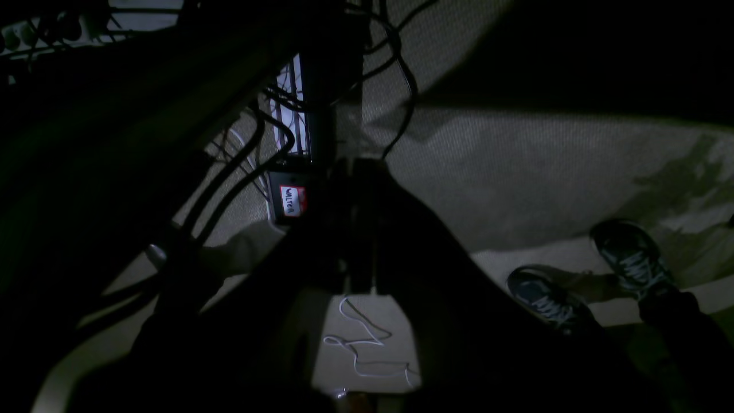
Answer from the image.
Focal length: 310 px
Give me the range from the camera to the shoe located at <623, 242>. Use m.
Somewhere near 0.693 m.

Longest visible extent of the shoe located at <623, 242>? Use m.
Approximately 0.205 m.

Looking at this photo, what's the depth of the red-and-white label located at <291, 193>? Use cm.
The red-and-white label located at <291, 193> sits about 60.3 cm away.

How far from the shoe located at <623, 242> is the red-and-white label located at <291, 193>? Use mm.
I get 726 mm.

